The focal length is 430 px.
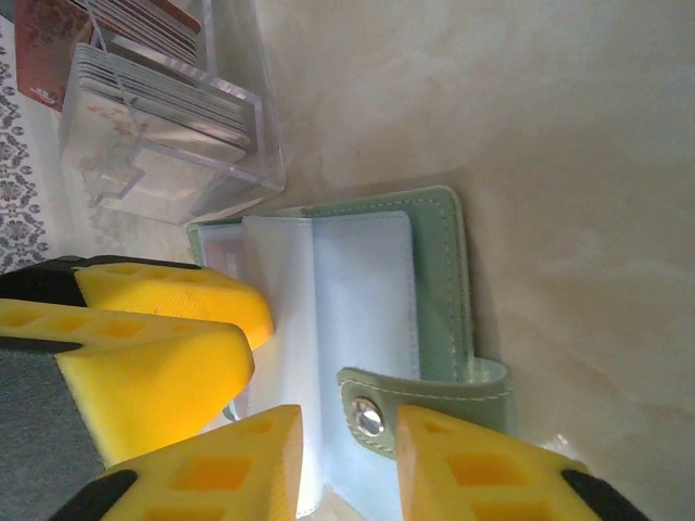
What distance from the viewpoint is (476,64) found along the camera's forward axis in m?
0.09

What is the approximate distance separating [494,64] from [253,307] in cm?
9.4

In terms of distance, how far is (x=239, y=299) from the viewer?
5.27 inches

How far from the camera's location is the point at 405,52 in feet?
0.33

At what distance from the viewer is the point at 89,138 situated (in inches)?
6.25

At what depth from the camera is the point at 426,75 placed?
99 mm

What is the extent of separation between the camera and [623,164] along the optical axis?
0.232 feet

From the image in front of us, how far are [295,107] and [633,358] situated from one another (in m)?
0.12

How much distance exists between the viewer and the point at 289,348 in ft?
0.43

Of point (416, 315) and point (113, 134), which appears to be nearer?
point (416, 315)

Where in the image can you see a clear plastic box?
[163,141]

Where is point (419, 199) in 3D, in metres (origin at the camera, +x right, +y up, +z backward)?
(0.017, 0.016, -0.103)

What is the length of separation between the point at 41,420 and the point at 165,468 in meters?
0.04

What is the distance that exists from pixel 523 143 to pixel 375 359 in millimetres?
65

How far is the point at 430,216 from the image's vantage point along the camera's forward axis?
0.10 meters

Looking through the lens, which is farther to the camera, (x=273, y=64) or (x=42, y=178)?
(x=42, y=178)

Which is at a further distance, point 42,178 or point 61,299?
point 42,178

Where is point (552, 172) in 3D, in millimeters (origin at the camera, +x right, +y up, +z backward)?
(39, 18, -80)
